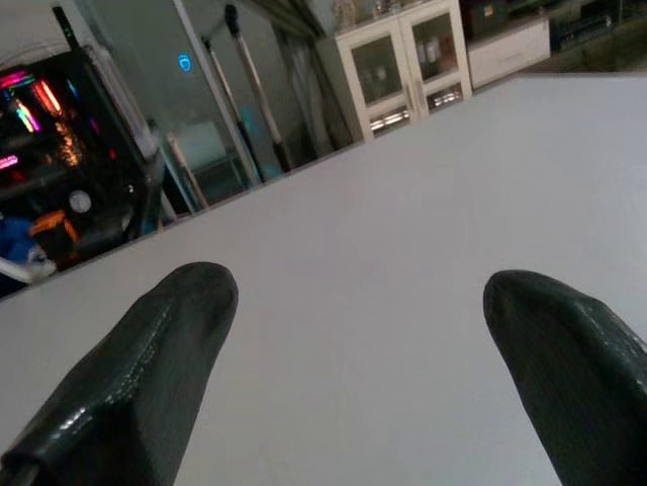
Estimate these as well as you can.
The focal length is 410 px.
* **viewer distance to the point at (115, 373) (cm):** 6.0
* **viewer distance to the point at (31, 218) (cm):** 102.2
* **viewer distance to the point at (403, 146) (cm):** 80.3
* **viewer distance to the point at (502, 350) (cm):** 9.7
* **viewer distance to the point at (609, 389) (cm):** 6.2
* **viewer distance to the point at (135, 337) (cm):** 6.6
